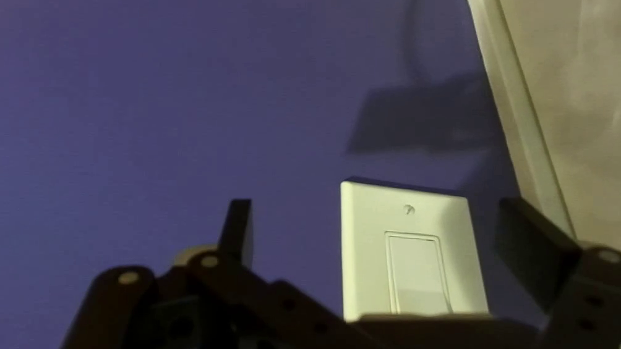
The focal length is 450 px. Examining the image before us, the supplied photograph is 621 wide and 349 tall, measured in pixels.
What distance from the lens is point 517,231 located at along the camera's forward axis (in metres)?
0.15

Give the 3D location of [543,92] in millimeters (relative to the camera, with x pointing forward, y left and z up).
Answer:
(302, -151, 53)

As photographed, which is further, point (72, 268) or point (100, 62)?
point (100, 62)

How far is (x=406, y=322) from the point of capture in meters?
0.10

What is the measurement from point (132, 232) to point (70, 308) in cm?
4.2

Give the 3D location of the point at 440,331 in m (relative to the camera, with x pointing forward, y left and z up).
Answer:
(0.094, -0.026, -0.032)

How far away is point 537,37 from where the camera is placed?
31.3cm

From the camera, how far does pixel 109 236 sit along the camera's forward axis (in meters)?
0.21

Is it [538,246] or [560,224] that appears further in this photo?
[560,224]

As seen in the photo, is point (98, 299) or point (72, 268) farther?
point (72, 268)

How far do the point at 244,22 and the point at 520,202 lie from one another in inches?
8.38

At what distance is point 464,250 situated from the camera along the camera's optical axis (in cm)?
25.9

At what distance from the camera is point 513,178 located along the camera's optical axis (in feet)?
0.97

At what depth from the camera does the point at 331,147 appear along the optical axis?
0.27m

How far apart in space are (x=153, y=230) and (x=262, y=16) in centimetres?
16.3

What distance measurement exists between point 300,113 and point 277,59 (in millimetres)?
42

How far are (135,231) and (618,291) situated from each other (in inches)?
7.62

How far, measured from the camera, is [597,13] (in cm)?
26.6

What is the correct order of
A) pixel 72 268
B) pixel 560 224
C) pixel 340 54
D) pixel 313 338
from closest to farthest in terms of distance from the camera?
pixel 313 338 < pixel 72 268 < pixel 560 224 < pixel 340 54

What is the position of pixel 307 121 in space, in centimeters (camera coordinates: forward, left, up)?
(27.5, 0.2, 3.2)

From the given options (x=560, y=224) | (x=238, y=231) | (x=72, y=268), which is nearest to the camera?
(x=238, y=231)

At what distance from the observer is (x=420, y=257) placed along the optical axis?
0.817 feet

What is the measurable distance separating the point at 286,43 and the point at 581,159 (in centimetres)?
19.0
